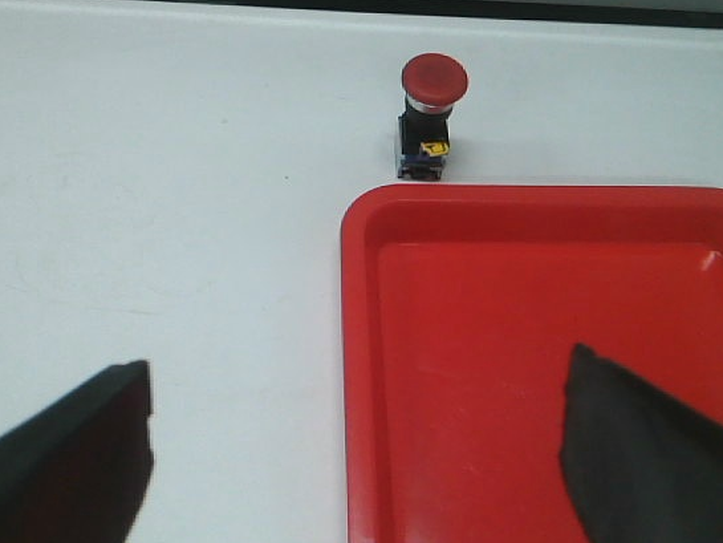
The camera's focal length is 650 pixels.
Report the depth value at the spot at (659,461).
approximately 85mm
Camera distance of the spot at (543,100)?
approximately 471mm
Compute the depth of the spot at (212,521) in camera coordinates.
approximately 317mm
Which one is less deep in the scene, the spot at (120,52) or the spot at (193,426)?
the spot at (193,426)
